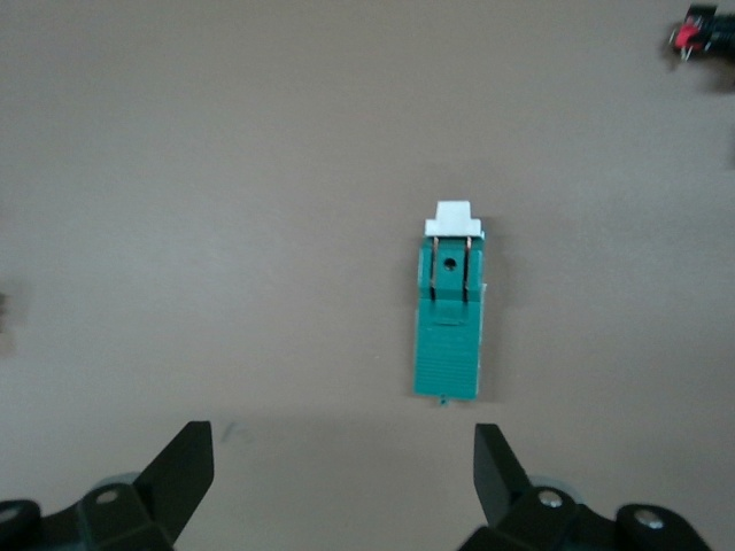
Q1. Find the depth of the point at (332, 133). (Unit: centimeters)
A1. 37.5 centimetres

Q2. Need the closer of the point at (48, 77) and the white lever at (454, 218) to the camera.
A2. the white lever at (454, 218)

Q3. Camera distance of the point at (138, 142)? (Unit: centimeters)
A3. 42.1 centimetres

